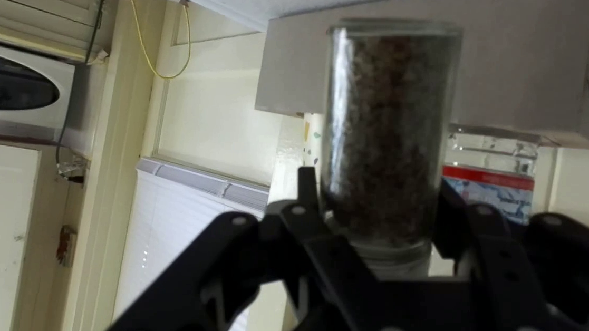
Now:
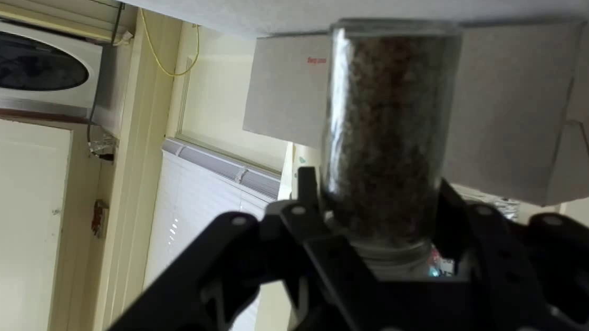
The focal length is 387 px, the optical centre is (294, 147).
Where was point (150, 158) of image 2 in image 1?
[124, 179]
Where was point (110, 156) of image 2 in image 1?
[80, 179]
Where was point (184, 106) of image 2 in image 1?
[161, 124]
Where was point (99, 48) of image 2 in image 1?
[71, 67]
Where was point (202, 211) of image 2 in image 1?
[182, 230]
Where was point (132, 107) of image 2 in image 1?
[106, 126]
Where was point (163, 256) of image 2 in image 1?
[138, 280]
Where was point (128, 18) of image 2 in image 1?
[104, 36]
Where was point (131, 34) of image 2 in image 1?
[106, 53]
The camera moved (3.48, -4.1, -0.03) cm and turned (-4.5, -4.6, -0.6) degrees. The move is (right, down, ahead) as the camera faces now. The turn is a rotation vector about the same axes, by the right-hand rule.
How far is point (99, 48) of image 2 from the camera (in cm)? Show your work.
Same point in image 1: (71, 67)
Lens distortion: small
Without the rotation = (71, 67) rotated by (4.5, 4.6, 0.6) degrees = (108, 37)
Disparity in y = 37 - 48 = -11 px
Pixels from centre = 37 - 147 = -110 px
Depth = (focal length * move down - pixels from centre * move ahead) / disparity = (387 * (-4.1) - (-110) * (-0.03)) / (-11) = (-1586.7 - 3.3) / (-11) = -1590 / (-11) = 144.5 cm
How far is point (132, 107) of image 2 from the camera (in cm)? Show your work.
Same point in image 1: (106, 126)
Lens distortion: small
Without the rotation = (106, 126) rotated by (4.5, 4.6, 0.6) degrees = (142, 95)
Disparity in y = 95 - 107 = -12 px
Pixels from centre = 95 - 147 = -52 px
Depth = (focal length * move down - pixels from centre * move ahead) / disparity = (387 * (-4.1) - (-52) * (-0.03)) / (-12) = (-1586.7 - 1.56) / (-12) = -1588.26 / (-12) = 132.4 cm
